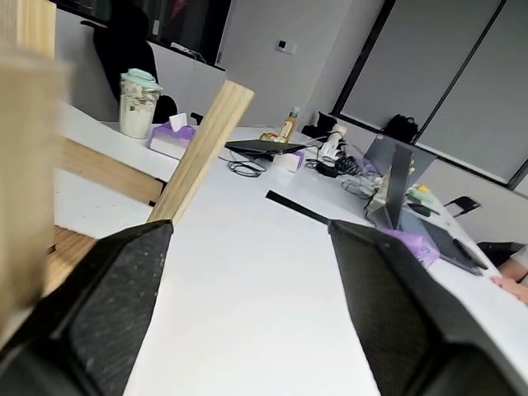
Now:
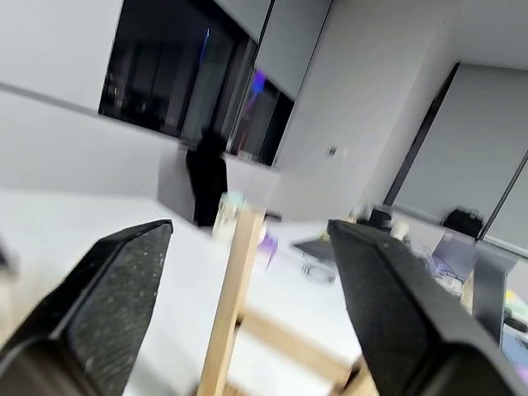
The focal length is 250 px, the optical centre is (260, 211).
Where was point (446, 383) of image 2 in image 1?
on the gripper
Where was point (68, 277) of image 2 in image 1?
on the gripper
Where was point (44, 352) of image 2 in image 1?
on the gripper
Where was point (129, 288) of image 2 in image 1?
on the gripper
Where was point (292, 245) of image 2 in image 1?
[223, 144]
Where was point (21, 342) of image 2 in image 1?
on the gripper
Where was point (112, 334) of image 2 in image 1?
on the gripper
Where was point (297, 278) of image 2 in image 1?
[220, 171]
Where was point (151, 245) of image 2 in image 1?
on the gripper
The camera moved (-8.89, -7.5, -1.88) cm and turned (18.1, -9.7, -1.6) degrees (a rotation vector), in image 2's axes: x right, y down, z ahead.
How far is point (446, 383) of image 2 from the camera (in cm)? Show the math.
Same point in image 1: it moves with the camera, so can't triangulate
Depth by eye: about 5.0 cm
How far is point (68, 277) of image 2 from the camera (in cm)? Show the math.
Same point in image 1: it moves with the camera, so can't triangulate
Depth by eye: about 6.1 cm
